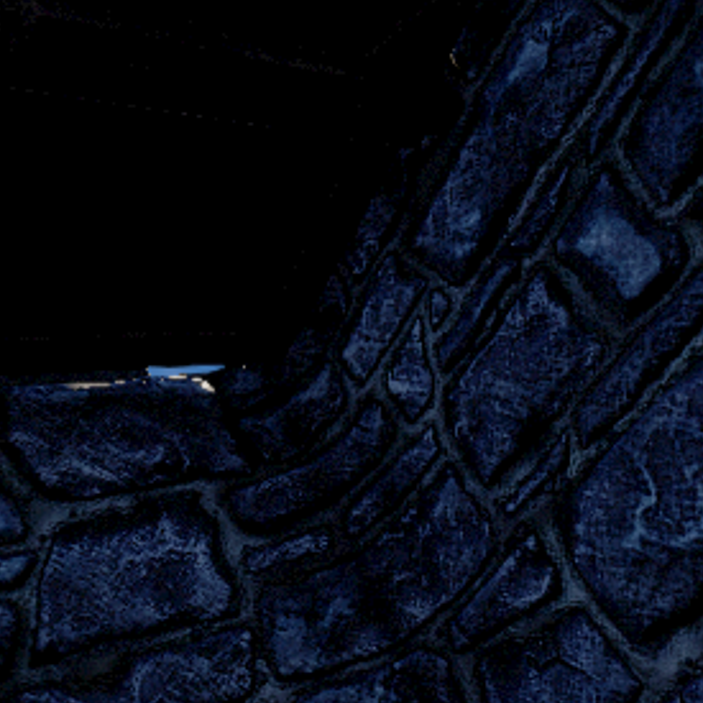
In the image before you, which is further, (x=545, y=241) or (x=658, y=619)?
(x=545, y=241)

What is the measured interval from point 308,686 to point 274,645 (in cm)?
21

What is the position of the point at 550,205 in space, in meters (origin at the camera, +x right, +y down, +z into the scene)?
(0.76, -0.56, 3.01)

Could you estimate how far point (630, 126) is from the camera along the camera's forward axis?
271 centimetres

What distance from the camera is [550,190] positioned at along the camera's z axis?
3.01m

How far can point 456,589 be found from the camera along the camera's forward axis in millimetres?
3542

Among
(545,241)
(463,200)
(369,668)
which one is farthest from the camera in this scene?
(369,668)

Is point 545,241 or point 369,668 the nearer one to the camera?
point 545,241

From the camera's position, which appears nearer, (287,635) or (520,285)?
(520,285)

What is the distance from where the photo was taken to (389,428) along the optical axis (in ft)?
12.7

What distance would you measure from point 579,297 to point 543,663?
1377 mm

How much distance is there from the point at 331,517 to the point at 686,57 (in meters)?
2.57

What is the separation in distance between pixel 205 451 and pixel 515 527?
1.62 meters

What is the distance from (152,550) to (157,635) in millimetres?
371

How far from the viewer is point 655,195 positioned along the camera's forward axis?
265 centimetres

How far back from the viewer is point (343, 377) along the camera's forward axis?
415 centimetres

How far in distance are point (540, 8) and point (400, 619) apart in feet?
8.60

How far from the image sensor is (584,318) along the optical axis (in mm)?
2920

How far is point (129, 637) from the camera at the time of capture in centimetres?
334

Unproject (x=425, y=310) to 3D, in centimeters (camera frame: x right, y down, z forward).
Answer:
(34, -20, 362)

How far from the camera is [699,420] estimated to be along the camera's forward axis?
258 cm

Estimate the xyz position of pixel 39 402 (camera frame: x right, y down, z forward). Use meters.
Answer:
(-1.44, 0.22, 3.91)

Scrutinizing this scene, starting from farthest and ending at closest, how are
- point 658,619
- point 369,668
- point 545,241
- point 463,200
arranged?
point 369,668, point 463,200, point 545,241, point 658,619
